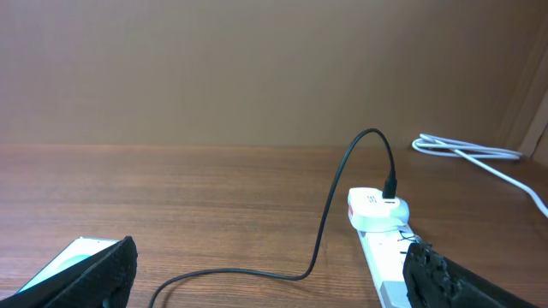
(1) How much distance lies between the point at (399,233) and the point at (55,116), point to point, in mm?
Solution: 740 millimetres
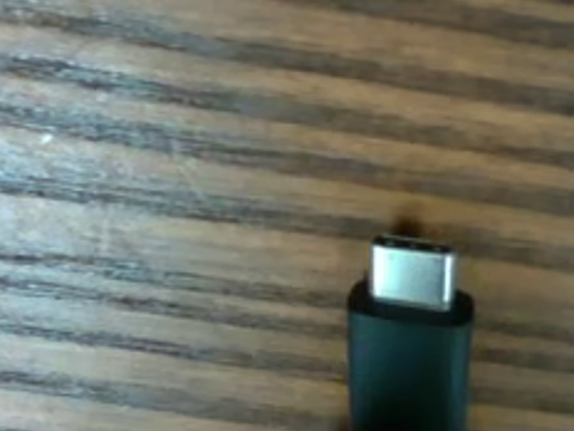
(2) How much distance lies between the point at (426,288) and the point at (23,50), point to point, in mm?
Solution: 43 millimetres
